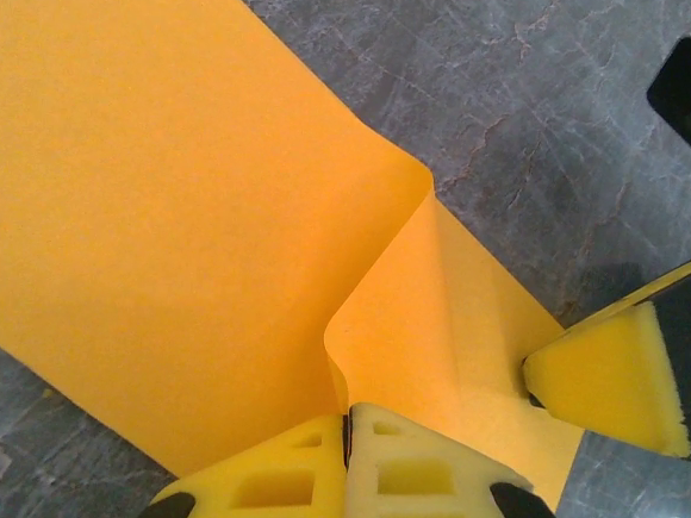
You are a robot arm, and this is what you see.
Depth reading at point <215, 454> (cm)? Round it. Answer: 10 centimeters.
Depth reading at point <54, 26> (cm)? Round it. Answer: 10 centimeters.
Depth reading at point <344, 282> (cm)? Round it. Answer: 12 centimeters.
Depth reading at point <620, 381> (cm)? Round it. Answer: 11 centimeters.
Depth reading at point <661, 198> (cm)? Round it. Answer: 18 centimeters.
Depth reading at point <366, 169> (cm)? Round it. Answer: 13 centimeters.
